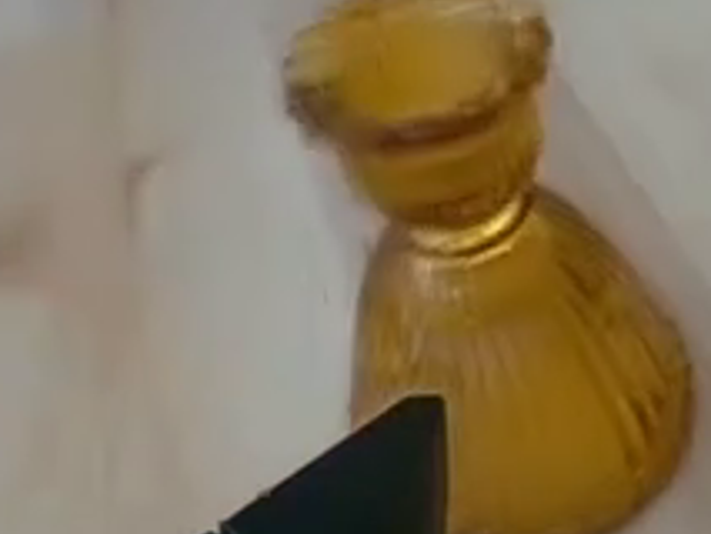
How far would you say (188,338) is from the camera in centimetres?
25.9

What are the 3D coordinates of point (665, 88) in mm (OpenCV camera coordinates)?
(82, -47, 274)

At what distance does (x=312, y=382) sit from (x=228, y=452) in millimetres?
23

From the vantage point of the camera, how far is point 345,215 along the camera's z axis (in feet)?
0.897

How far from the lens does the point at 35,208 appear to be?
30.7 centimetres

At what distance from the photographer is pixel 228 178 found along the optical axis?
29.4cm

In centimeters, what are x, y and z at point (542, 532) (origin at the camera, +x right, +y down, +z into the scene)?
(3.5, 5.0, 20.0)

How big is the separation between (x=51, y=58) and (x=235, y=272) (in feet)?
0.414

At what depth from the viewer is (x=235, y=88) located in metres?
0.321

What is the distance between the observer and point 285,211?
280 mm

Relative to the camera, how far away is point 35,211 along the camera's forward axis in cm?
30.5

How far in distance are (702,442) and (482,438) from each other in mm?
43

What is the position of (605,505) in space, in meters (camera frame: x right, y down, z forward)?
(0.047, 0.045, 0.198)

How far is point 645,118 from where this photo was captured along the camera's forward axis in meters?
0.268

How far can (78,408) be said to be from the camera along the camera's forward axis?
0.254 metres
